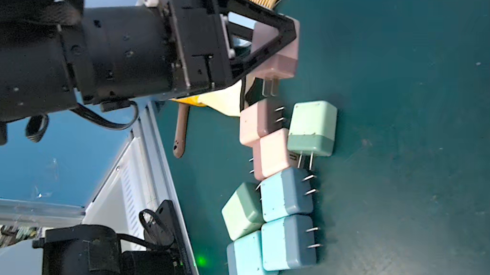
- Looking at the blue box seen at (285,200), how wide is it in cm?
- about 5.1 centimeters
